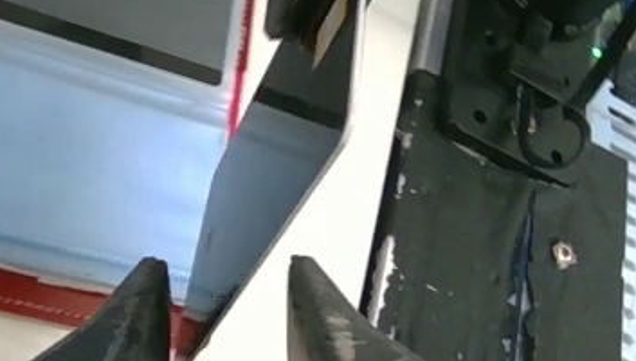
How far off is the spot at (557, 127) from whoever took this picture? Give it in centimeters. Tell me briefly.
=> Somewhere near 34.2 centimetres.
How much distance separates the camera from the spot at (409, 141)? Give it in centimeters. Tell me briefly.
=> It's about 31.2 centimetres away.
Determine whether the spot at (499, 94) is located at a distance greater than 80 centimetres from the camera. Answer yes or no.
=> No.
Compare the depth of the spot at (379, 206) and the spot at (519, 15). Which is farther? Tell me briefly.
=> It would be the spot at (519, 15).
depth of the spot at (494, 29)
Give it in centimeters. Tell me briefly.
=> It's 34.3 centimetres away.
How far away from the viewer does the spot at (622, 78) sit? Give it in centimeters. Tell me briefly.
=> That's 39.3 centimetres.
